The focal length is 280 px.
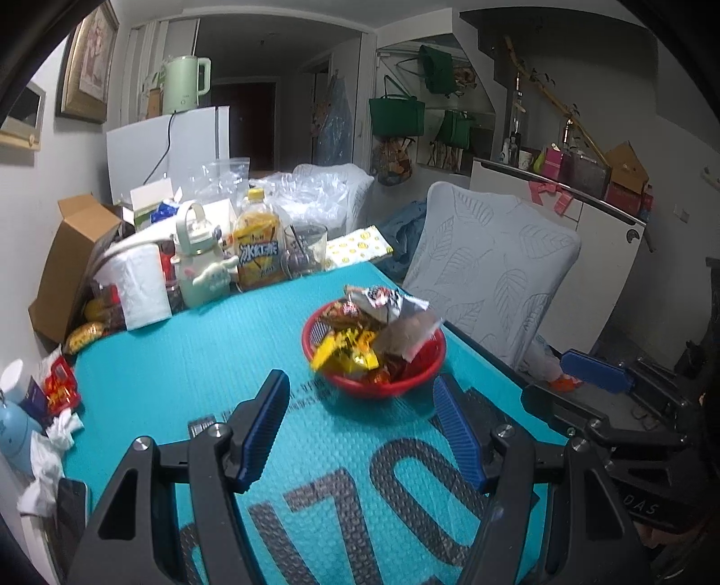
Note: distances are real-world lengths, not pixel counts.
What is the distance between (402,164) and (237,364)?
2.066 m

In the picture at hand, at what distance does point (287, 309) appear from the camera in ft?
1.457

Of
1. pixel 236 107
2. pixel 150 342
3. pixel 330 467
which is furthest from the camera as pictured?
pixel 236 107

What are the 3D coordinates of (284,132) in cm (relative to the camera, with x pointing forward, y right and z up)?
(309.8, -100.3, 230.7)

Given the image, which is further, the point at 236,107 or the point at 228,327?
the point at 236,107

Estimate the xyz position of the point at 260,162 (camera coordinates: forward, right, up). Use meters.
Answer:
(3.304, -1.363, 1.982)

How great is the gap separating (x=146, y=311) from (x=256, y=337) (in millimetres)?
198

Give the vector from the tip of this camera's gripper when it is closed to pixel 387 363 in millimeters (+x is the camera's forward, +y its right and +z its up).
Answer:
(198, 35, -36)

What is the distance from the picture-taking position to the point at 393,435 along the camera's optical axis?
283 millimetres

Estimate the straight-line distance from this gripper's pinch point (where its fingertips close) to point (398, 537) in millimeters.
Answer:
188

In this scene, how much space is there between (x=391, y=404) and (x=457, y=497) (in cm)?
14.1

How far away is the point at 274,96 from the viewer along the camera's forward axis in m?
2.863

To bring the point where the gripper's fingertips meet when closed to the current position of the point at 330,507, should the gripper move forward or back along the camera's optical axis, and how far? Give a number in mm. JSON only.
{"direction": "forward", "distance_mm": 78}

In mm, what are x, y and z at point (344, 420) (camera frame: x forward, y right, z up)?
(297, -17, -132)

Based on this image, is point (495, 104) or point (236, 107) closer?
point (495, 104)

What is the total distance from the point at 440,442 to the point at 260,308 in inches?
13.21

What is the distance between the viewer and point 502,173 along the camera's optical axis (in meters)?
1.392

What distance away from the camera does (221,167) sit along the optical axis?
607 mm

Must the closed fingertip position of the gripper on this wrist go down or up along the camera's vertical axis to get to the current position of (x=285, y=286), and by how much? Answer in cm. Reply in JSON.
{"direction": "up", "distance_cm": 6.7}

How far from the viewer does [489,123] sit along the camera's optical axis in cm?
189.6

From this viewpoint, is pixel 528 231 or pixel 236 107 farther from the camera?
pixel 236 107

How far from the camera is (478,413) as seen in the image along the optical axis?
84 mm

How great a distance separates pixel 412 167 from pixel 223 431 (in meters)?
2.458

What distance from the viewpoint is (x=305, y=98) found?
257.6 cm

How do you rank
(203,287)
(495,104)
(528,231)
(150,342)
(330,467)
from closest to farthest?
(330,467)
(150,342)
(203,287)
(528,231)
(495,104)

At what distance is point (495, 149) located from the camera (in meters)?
1.564

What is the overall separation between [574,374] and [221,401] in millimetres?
362
